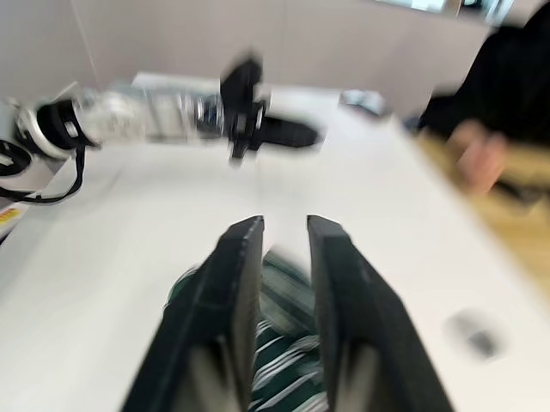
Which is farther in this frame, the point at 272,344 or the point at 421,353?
the point at 272,344

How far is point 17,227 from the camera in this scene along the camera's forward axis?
34.6 centimetres

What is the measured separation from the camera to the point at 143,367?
0.05 meters

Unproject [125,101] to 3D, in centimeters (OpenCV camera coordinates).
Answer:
(-16.5, -12.5, 28.1)

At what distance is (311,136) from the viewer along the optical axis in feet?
1.01

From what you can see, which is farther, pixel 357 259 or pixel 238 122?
pixel 238 122

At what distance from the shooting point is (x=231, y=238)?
76mm

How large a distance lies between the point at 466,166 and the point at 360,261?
2.057 feet

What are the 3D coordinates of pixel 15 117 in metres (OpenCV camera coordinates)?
(-0.266, -0.102, 0.260)

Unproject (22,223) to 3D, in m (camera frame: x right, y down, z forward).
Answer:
(-0.347, 0.008, 0.352)

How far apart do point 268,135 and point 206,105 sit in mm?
78

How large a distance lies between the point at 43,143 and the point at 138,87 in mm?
115

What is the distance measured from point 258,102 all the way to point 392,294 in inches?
10.94

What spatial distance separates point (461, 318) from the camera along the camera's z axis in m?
0.32

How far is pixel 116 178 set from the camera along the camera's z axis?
0.43 metres

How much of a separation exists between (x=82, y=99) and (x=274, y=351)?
327 mm

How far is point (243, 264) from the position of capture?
67mm

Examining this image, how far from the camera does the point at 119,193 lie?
40.8 centimetres

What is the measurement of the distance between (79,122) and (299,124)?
0.773 ft

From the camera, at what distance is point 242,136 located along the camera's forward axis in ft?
1.02
